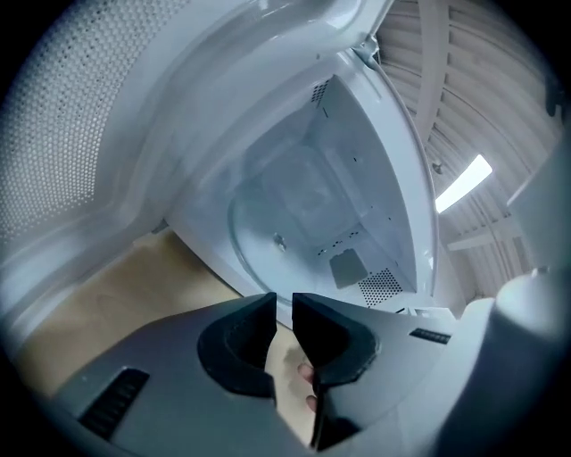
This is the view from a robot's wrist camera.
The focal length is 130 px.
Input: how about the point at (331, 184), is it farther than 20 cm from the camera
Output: Yes
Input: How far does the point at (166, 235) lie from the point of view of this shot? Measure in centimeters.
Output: 13.1
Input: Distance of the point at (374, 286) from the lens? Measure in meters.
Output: 0.208
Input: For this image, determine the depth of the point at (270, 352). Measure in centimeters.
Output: 15.8
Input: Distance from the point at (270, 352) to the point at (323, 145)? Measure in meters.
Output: 0.378
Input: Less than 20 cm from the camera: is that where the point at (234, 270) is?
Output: Yes
